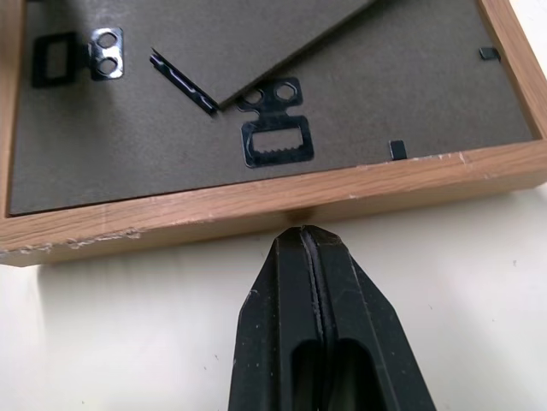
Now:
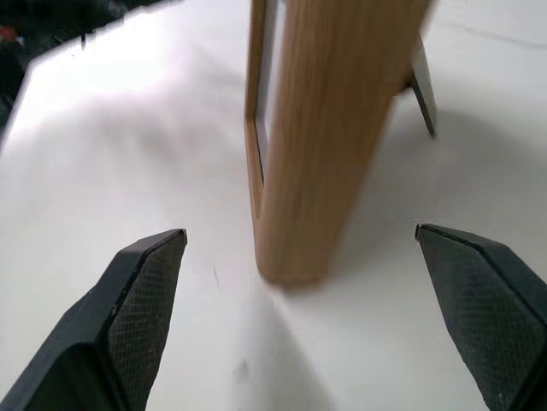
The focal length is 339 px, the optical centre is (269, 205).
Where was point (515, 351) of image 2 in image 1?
on the gripper
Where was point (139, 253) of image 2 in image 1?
on the gripper
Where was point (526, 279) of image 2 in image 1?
on the gripper
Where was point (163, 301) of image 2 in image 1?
on the gripper
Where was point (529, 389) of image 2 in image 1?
on the gripper
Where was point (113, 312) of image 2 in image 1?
on the gripper
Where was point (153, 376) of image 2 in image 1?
on the gripper
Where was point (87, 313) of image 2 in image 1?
on the gripper
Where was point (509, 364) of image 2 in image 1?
on the gripper
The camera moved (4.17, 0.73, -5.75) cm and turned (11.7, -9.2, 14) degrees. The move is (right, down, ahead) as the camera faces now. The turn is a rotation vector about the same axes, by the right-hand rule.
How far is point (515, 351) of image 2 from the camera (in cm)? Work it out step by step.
In image 1: it moves with the camera, so can't triangulate
Depth by eye: about 6.2 cm
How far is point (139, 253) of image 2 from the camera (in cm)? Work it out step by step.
In image 1: it moves with the camera, so can't triangulate
Depth by eye: about 7.6 cm
